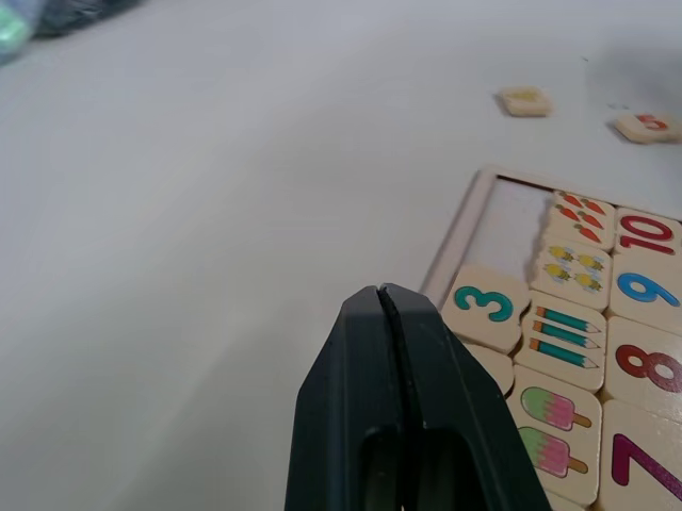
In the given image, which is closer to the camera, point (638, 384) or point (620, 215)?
point (638, 384)

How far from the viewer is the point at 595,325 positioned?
15.3cm

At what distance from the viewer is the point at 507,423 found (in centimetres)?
6.1

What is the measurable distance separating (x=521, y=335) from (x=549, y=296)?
2.5 cm

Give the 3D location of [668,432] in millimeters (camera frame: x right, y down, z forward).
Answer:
(99, 53, 125)

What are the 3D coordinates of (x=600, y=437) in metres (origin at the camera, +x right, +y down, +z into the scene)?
(0.078, 0.054, 0.124)

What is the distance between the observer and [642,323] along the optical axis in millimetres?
155

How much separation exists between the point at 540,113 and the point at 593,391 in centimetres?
22.3

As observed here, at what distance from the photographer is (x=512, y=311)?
0.515 ft

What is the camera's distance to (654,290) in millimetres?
165

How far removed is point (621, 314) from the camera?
0.157m

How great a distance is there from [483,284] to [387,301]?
3.76 inches

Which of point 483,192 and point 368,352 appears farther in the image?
point 483,192

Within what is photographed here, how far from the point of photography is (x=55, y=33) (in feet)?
1.384

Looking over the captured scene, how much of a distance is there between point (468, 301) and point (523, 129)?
0.170 meters

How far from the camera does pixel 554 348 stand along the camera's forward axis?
0.146 metres

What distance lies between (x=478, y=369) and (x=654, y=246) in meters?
0.164

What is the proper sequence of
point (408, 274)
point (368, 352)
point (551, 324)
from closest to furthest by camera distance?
point (368, 352) < point (551, 324) < point (408, 274)

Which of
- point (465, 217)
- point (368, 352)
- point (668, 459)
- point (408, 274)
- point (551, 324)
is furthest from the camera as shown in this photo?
point (465, 217)

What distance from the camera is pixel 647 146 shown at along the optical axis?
0.851 ft

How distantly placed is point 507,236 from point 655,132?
16.0 centimetres

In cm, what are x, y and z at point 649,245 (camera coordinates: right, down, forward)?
(13.7, -0.5, 18.3)
